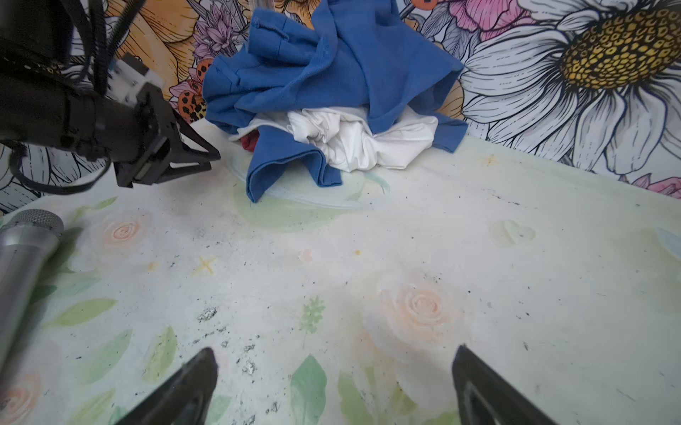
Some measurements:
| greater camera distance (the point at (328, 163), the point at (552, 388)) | point at (328, 163) |
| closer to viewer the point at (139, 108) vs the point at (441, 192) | point at (139, 108) |
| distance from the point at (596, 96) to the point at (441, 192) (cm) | 23.6 |
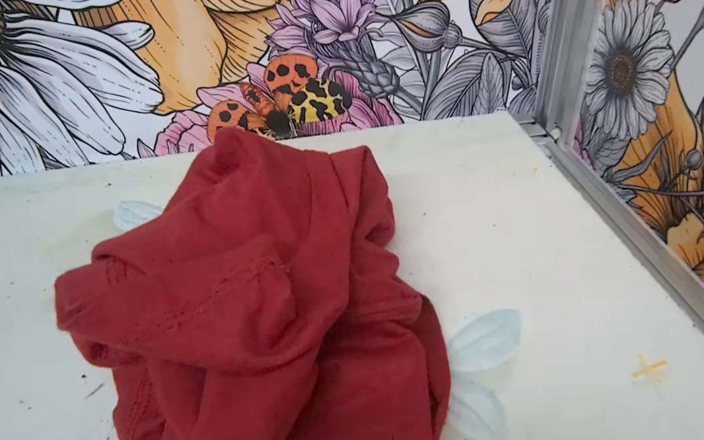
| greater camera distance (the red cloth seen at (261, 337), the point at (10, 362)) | point at (10, 362) |
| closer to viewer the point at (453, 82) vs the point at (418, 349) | point at (418, 349) |
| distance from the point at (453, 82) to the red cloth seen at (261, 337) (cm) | 38.7 |
